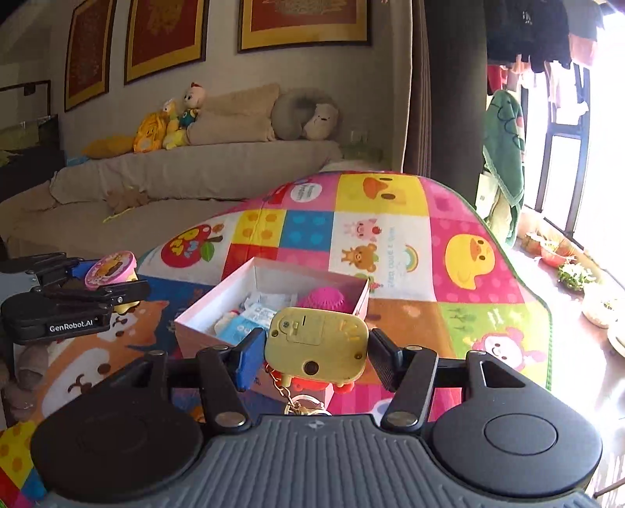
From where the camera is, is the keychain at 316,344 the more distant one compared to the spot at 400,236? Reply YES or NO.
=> NO
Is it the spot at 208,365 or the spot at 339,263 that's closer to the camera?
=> The closer one is the spot at 208,365.
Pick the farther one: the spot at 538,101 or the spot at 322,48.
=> The spot at 538,101 sits farther back.
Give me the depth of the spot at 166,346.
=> About 376 millimetres.
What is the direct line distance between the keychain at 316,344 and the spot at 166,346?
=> Just about 340 millimetres.
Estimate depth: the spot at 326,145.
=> The camera is 1200 millimetres from the spot at 326,145.
